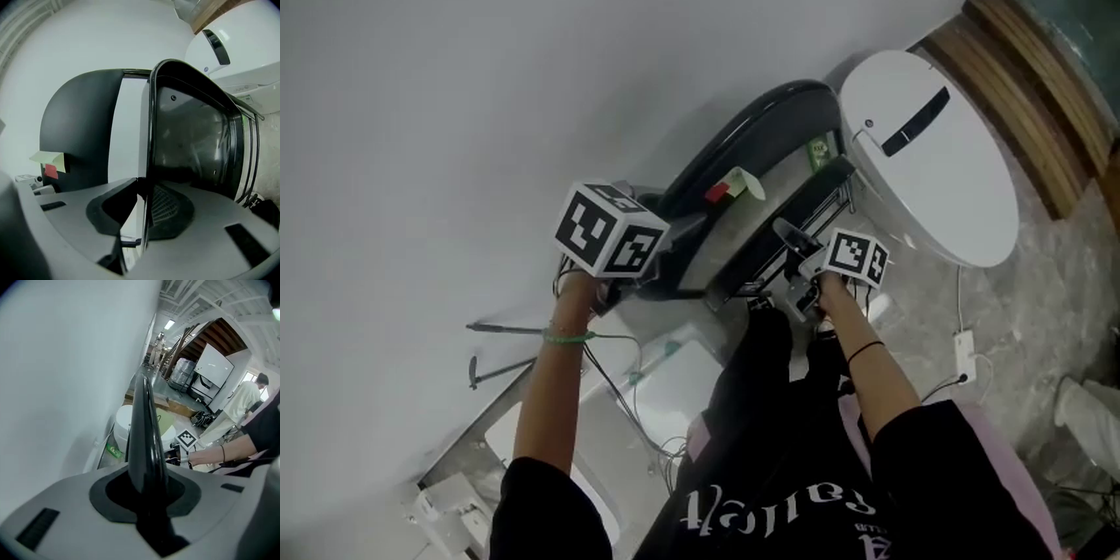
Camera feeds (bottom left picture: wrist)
Give me the direct distance from the point at (166,359) to the point at (71,392). I need it in m.
Approximately 5.26 m.
Need to know if the point at (71,392) is further from the camera than the point at (177,395).
No
Which object lies further away from the lens, the point at (166,359) or the point at (109,381)?
The point at (166,359), it's more distant.
